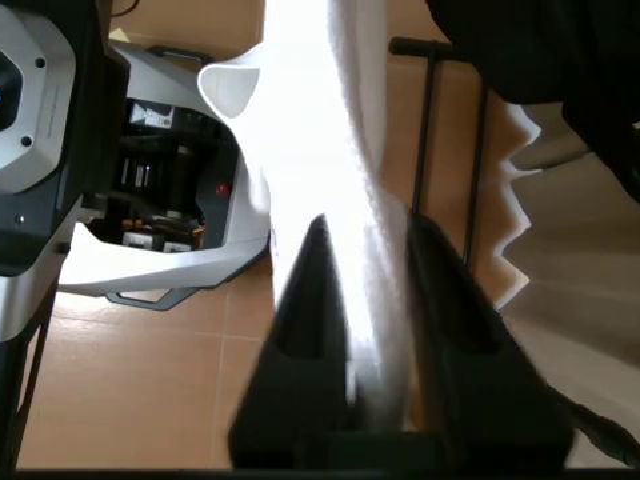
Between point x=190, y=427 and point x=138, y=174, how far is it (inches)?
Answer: About 30.0 inches
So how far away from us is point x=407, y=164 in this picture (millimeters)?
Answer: About 1210 millimeters
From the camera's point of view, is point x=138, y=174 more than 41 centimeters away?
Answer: Yep
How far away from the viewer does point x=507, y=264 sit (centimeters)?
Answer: About 120.9 centimeters
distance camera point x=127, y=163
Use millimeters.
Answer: About 966 millimeters
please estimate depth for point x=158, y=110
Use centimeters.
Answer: About 95.4 centimeters
